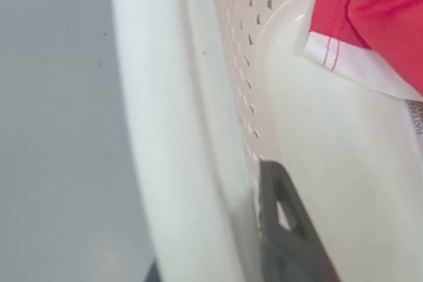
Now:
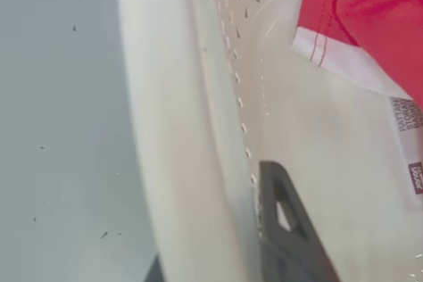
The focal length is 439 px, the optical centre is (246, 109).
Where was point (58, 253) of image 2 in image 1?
[85, 50]
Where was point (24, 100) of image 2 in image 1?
out of view
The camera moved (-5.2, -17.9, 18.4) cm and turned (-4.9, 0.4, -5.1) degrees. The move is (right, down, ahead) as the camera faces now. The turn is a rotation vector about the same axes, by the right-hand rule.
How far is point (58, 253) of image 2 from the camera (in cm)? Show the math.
Same point in image 1: (85, 50)
Lens distortion: small
Corrected for the turn = (85, 50) rotated by (4.9, -0.4, 5.1) degrees = (86, -4)
Disparity in y = -4 - 253 = -257 px
Pixels from centre = -4 - 109 = -113 px
Depth = (focal length * move down - pixels from centre * move ahead) / disparity = (439 * (-17.9) - (-113) * 18.4) / (-257) = (-7858.1 - (-2079.2)) / (-257) = -5778.9 / (-257) = 22.5 cm
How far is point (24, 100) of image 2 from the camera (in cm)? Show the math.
Same point in image 1: out of view, so can't triangulate
Depth by eye ≈ 23.5 cm
